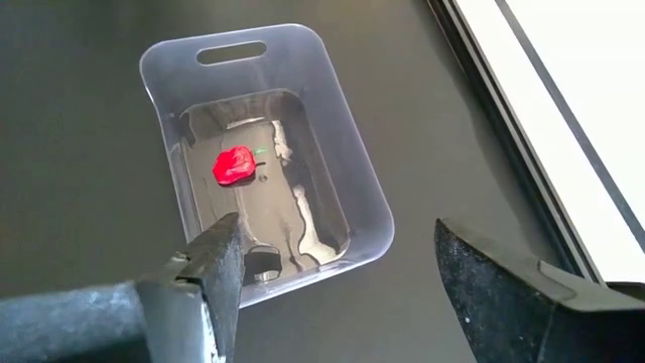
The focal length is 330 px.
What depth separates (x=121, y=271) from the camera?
0.860 ft

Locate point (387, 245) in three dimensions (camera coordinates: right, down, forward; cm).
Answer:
(4.4, 4.3, 22.3)

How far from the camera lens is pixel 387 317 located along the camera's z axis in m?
0.287

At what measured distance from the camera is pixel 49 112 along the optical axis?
292 mm

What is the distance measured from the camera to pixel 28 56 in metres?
0.304

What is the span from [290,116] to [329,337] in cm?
20.9

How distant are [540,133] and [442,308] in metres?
0.234

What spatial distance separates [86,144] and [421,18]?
39.6 centimetres

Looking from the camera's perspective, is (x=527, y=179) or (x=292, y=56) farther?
(x=527, y=179)

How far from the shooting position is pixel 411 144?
0.348 m

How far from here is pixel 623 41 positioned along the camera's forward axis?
41.4 centimetres

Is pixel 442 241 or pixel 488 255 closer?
pixel 488 255

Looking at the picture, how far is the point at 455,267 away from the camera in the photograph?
3.45 inches

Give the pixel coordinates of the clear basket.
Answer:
(268, 151)

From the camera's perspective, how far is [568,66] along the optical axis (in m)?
0.417

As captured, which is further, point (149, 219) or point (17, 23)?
point (17, 23)

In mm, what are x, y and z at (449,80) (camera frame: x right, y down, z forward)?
(150, -121, 386)

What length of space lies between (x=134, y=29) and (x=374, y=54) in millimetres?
257
